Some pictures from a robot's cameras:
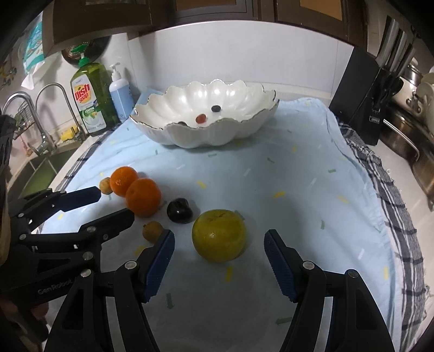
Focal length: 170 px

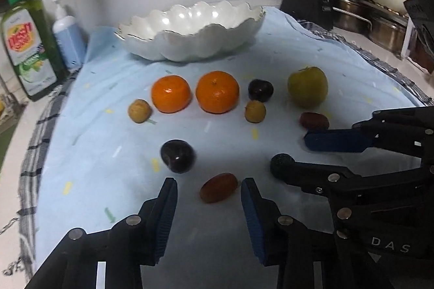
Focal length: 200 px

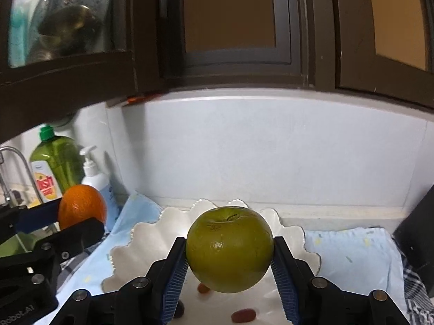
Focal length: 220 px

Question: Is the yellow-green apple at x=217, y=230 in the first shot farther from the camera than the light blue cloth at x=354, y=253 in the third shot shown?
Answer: No.

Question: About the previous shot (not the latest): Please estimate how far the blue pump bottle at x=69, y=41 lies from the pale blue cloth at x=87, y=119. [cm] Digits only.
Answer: 24.1

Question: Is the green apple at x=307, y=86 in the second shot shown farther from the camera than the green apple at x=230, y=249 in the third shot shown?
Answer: Yes.

